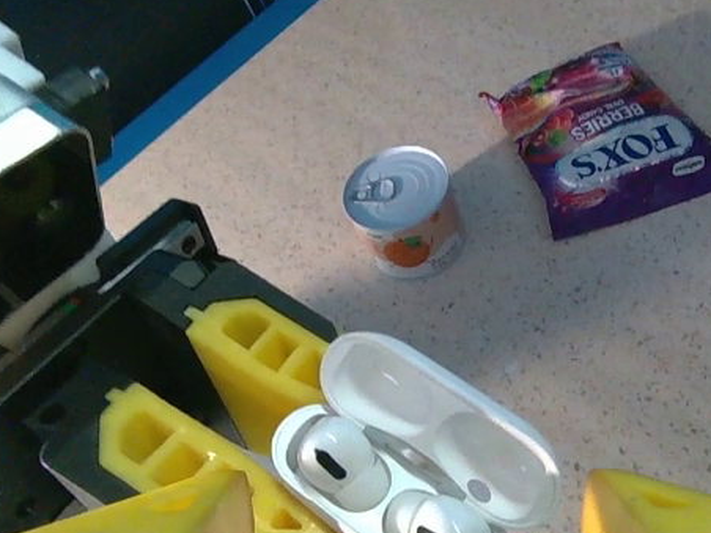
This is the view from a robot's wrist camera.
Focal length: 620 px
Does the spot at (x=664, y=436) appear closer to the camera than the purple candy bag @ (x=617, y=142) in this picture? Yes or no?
Yes.

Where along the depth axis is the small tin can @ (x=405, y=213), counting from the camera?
Roughly 0.405m from the viewpoint.

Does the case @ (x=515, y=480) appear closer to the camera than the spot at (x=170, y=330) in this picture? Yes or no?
Yes.

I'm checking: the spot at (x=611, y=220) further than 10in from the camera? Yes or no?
Yes.

